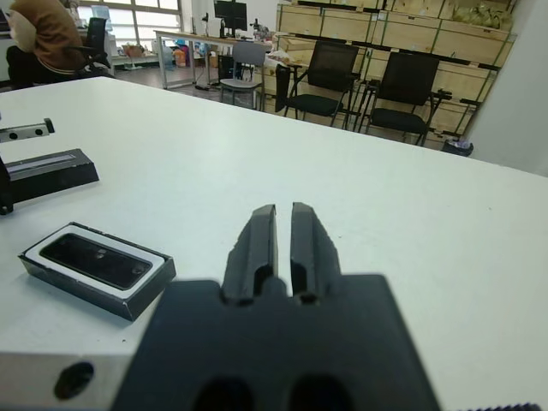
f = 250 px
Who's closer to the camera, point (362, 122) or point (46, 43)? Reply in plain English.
Point (46, 43) is nearer.
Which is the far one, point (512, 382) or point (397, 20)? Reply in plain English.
The farther one is point (397, 20).
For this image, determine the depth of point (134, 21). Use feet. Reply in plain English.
I'd estimate 12.7 feet.
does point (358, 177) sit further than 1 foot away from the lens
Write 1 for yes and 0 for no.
1
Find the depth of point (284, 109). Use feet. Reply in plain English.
Maybe 8.7 feet.
